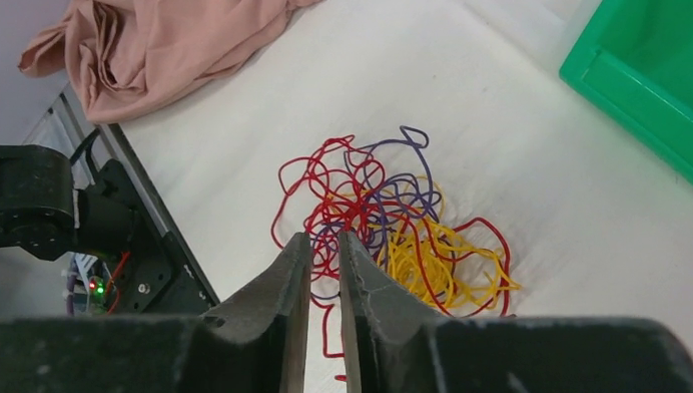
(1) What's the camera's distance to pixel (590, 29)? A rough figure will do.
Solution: 25 cm
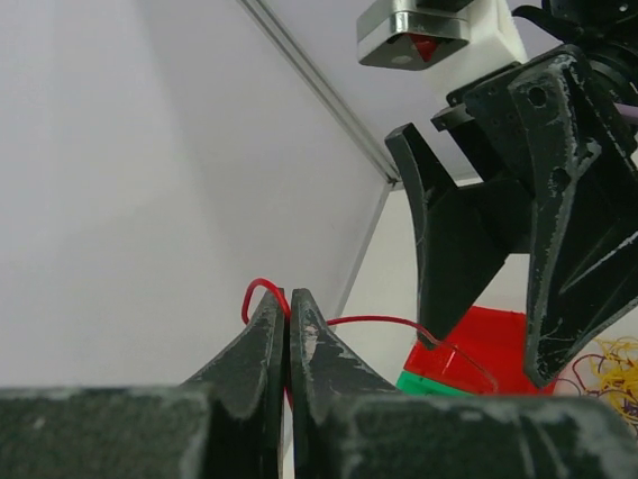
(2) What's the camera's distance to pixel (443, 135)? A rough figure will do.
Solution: 100 cm
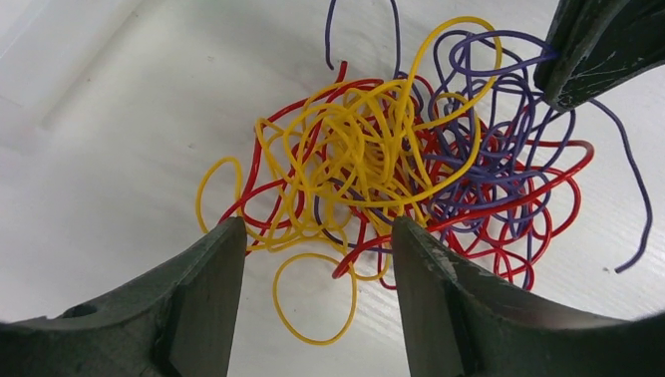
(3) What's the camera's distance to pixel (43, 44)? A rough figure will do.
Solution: 16 cm
